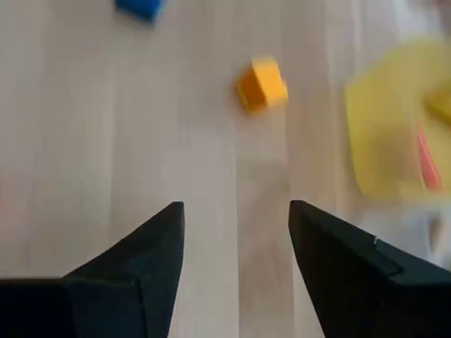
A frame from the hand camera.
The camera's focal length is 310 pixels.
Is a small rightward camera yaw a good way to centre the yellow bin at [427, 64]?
Yes.
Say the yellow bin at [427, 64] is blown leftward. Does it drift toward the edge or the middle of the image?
The middle.
